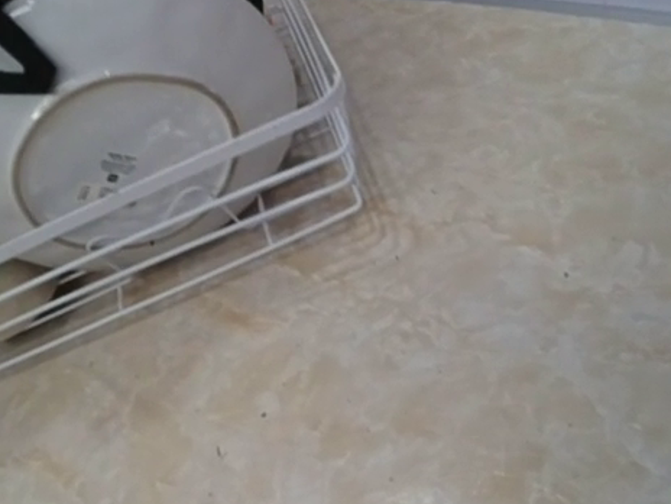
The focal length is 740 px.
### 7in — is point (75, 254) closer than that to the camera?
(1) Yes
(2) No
(2) No

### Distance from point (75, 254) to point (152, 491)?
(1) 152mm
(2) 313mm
(1) 152mm

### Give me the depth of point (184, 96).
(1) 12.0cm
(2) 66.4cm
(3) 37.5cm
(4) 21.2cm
(3) 37.5cm

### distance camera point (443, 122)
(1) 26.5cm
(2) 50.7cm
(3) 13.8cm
(2) 50.7cm

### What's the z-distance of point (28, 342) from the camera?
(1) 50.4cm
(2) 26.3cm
(1) 50.4cm

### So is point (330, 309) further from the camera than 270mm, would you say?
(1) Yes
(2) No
(1) Yes

